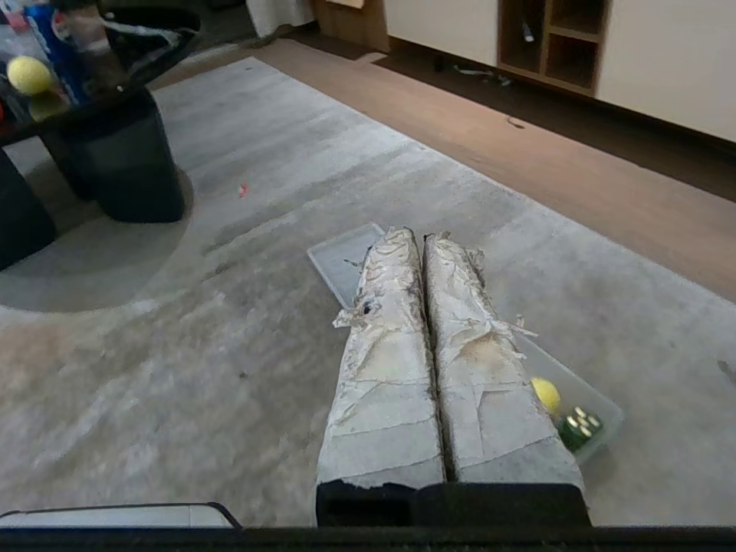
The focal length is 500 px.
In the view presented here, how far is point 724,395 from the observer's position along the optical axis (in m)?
0.78

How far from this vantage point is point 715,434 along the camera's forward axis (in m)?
0.74

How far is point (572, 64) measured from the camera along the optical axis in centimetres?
142.5

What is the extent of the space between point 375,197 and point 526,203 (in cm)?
38.7

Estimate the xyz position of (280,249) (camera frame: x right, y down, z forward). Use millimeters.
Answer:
(-214, -63, 1201)

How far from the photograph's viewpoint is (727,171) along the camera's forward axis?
3.979 feet

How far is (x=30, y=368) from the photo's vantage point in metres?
1.02

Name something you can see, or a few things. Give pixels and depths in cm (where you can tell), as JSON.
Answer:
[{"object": "flat ribbed panel", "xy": [340, 257], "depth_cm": 114.9}, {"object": "clear box", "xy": [597, 417]}]

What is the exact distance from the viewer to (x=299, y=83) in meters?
1.98

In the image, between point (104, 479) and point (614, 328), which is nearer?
point (104, 479)

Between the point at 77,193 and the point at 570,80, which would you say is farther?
the point at 77,193

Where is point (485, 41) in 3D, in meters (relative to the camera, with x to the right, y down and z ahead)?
(0.378, -0.753, 1.575)

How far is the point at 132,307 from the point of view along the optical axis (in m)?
1.11

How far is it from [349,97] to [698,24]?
1104 mm

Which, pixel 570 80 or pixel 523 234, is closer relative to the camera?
pixel 523 234

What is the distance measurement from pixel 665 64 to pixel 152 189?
1.30 metres

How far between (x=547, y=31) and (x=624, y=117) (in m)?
0.36

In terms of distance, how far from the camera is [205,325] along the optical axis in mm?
1042
